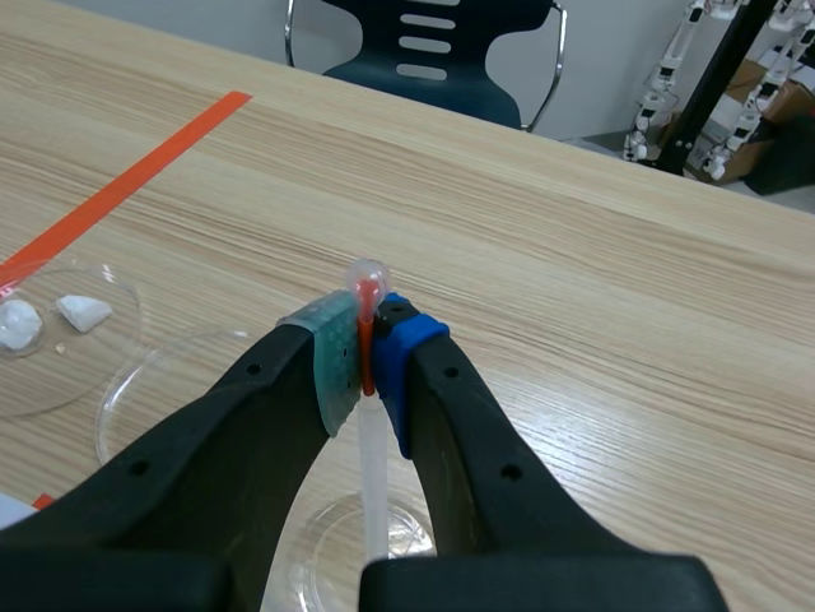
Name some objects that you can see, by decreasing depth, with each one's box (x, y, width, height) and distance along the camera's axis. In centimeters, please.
1. cardboard box: [685, 96, 89, 89]; 164.3 cm
2. cardboard box: [726, 60, 89, 65]; 155.9 cm
3. dark blue chair: [325, 0, 242, 131]; 105.6 cm
4. white chunk: [56, 296, 57, 37]; 25.3 cm
5. clear petri dish: [0, 260, 141, 157]; 24.3 cm
6. white chunk: [0, 300, 42, 51]; 23.9 cm
7. clear petri dish: [96, 330, 165, 134]; 23.8 cm

